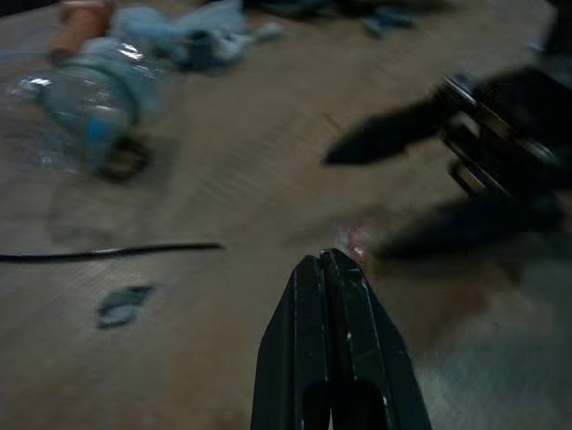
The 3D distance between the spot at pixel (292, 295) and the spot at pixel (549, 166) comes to 14.4cm.
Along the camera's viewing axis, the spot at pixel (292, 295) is 8.5cm out.
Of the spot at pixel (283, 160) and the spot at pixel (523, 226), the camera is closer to the spot at pixel (523, 226).
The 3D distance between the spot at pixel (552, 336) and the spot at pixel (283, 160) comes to 18.6cm.
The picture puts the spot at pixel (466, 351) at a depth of 17.2cm.
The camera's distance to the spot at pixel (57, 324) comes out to 18.4cm.
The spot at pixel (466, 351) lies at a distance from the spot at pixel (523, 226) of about 6.3cm.
